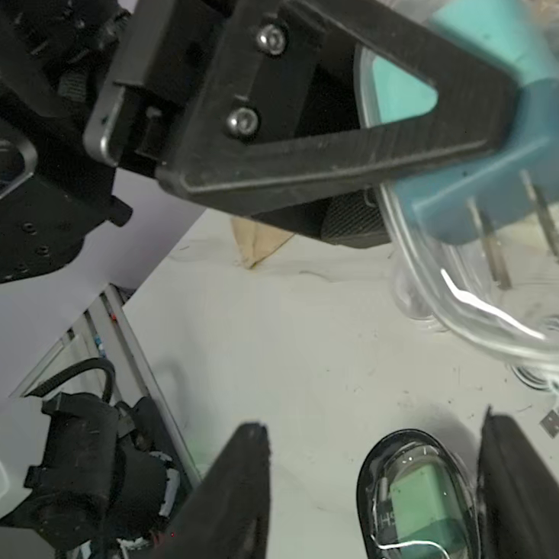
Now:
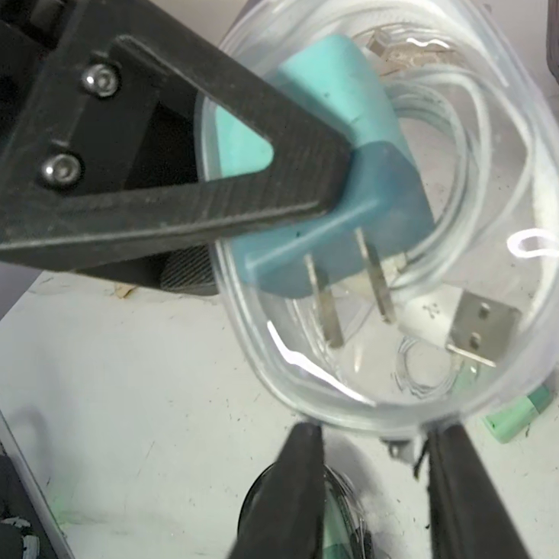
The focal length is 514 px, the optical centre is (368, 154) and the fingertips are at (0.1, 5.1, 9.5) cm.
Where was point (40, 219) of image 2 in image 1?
[228, 165]
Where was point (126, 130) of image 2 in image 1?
[294, 88]
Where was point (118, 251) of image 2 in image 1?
[294, 194]
